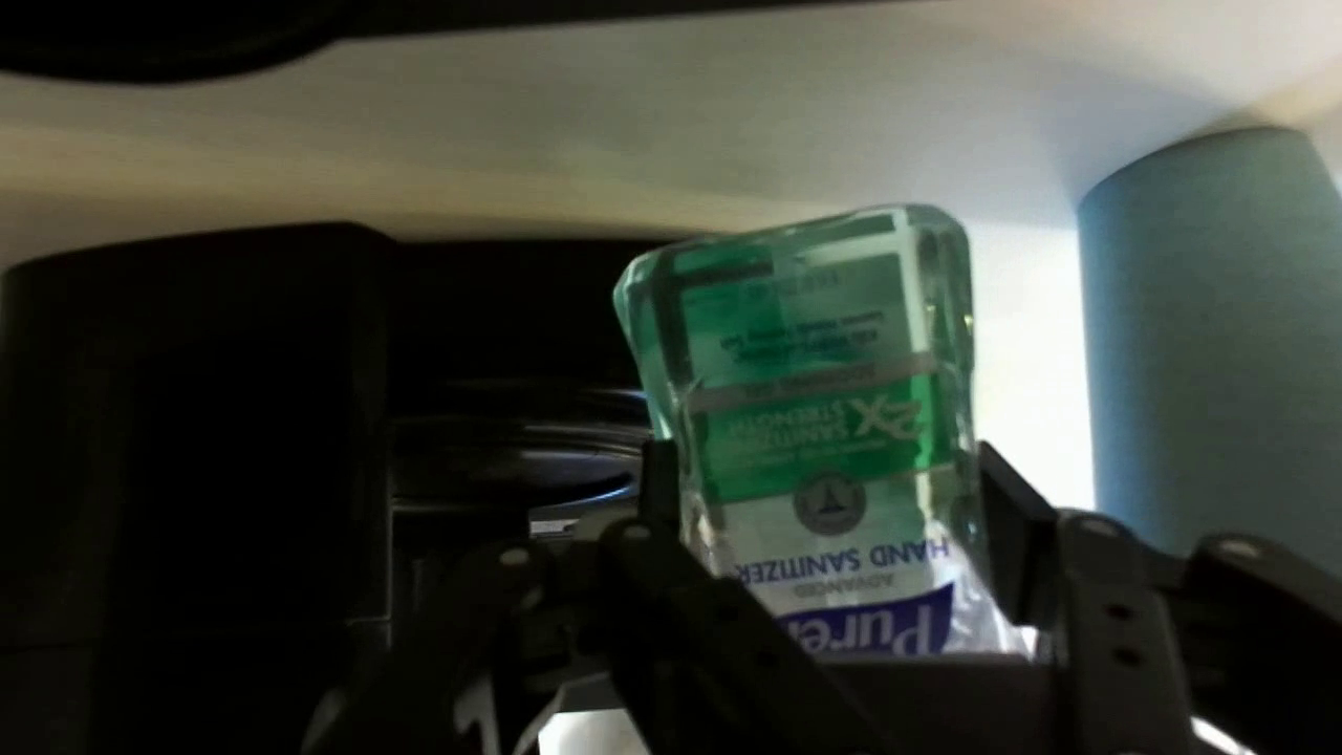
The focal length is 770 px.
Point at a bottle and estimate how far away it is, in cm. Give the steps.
Location: (799, 323)
Edges: (682, 466), (970, 426)
Size in the image = √((970 - 682)² + (466 - 426)²) = 291 px
Real size ≈ 5.5 cm
Depth = focal length × real size / size in the image = 770 × 5.5 / 291 = 14.6 cm
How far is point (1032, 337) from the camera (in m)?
0.33
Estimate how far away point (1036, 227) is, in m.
0.23
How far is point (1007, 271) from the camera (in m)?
0.26
